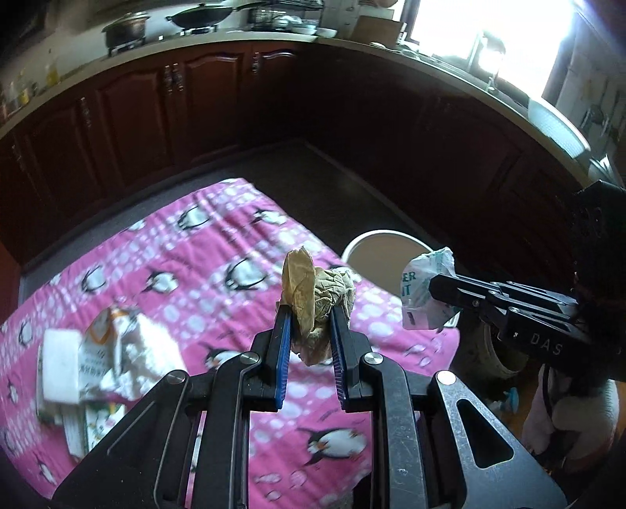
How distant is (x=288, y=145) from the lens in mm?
1516

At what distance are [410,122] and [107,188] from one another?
4.845ft

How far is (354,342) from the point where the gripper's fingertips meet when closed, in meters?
0.043

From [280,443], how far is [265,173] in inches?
53.37

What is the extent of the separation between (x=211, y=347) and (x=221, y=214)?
206 mm

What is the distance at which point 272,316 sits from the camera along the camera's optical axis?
0.890 feet

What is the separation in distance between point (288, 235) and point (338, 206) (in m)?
0.940

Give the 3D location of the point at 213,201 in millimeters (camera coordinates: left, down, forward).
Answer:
(161, -91, 370)

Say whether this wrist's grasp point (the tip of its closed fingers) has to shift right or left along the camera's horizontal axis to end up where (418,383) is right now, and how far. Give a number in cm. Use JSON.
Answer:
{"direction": "right", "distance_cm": 3.7}

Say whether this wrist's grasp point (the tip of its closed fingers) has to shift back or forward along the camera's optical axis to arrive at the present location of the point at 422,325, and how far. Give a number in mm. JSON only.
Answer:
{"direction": "forward", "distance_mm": 37}

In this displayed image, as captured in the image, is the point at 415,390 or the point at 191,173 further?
the point at 191,173

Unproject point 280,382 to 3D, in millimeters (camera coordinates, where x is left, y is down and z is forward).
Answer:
(10, 42, 73)

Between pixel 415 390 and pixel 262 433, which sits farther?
pixel 262 433

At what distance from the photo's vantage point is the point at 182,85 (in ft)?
2.545

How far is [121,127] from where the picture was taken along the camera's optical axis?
2.321 feet

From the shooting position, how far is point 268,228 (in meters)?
0.346

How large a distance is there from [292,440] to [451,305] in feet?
0.581

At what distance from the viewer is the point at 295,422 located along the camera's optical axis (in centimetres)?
18.9

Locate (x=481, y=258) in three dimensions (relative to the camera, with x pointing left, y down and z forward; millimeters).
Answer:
(-803, 7, 934)

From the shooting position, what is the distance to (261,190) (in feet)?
4.055

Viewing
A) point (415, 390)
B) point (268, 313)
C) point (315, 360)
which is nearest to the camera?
point (415, 390)

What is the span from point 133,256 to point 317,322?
318mm

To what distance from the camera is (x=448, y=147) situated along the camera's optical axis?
83.2 cm

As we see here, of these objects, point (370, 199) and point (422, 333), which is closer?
point (422, 333)

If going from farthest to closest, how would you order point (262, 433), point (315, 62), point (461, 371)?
point (315, 62) > point (461, 371) > point (262, 433)

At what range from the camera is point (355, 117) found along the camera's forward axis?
1126 millimetres

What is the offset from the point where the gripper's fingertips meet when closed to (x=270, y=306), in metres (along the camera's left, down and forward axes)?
(0.047, 0.024, 0.148)
